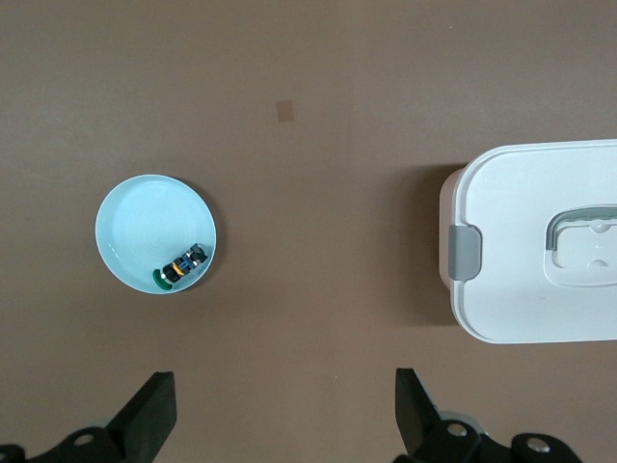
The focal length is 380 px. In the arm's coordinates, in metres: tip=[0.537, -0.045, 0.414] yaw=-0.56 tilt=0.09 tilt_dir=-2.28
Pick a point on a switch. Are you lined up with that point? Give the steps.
Switch: pixel (180, 268)
Where the gripper would land: (308, 226)
Error right in the picture ≈ -0.189 m
Error up in the picture ≈ -0.054 m
Picture right, in the arm's axes = (cos(yaw), sin(yaw)) = (cos(-0.56), sin(-0.56)) = (0.847, -0.531)
Picture up, in the arm's axes = (-sin(yaw), cos(yaw)) = (0.531, 0.847)
Move = error right × picture right + error up × picture up = -0.189 × (0.847, -0.531) + (-0.054) × (0.531, 0.847) = (-0.189, 0.055) m
Goal = tip + move = (0.537, -0.045) + (-0.189, 0.055) = (0.348, 0.010) m
Length of the move = √((-0.189)² + 0.055²) = 0.197 m
Lined up (within 0.02 m)? 0.197 ≥ 0.02, so no
